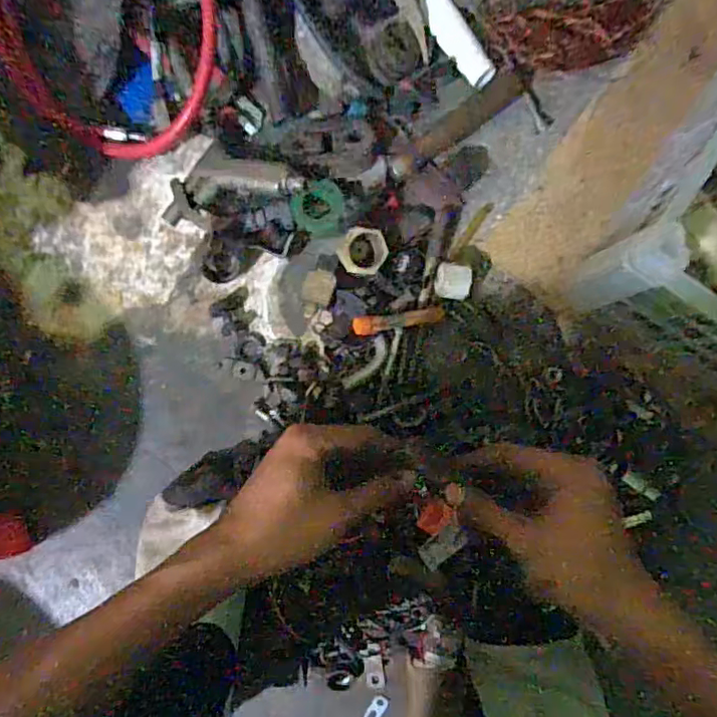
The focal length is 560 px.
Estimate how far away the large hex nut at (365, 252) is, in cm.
44.9
